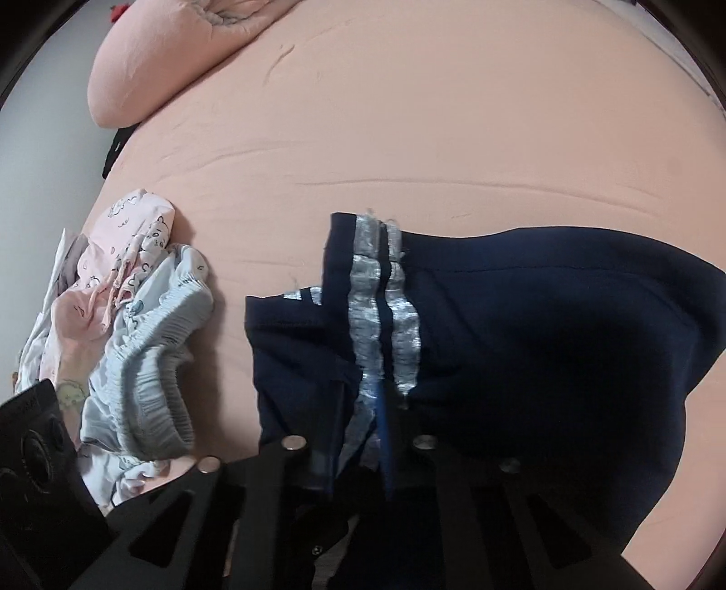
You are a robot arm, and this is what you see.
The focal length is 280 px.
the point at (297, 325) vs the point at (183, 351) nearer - the point at (297, 325)
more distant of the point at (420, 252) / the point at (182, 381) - the point at (182, 381)
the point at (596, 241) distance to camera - 10 cm
